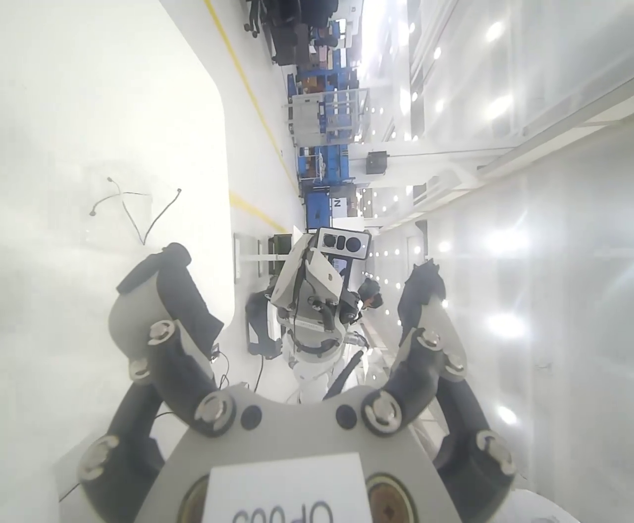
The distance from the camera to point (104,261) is 258mm.
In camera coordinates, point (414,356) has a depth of 75mm.
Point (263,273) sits 2931mm from the camera.
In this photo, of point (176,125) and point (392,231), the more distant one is point (392,231).
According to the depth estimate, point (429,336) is 80mm from the camera.
